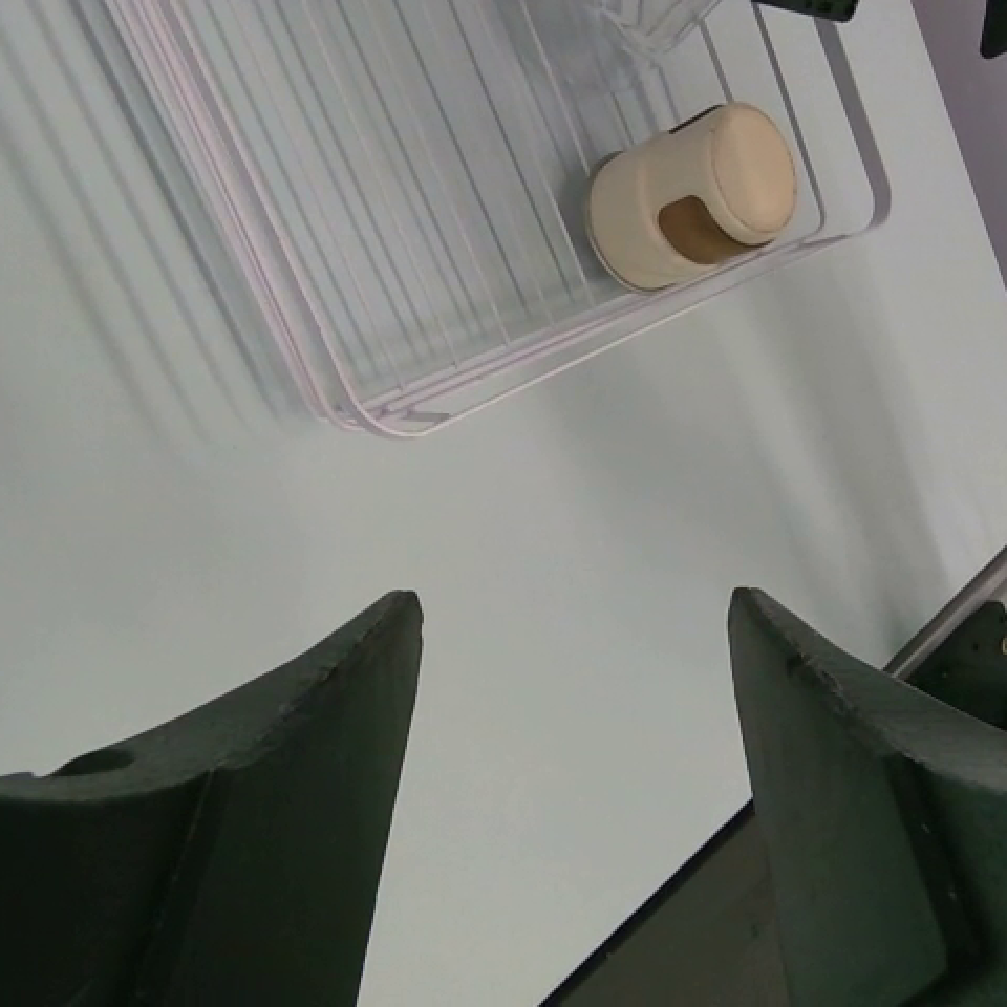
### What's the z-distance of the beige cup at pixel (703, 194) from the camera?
14.7 in

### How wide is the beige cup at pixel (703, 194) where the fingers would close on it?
2.6 in

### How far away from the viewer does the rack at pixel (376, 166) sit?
15.1 in

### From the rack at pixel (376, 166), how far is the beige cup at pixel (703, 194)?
6.1 in

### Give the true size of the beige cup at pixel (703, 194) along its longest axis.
4.1 in

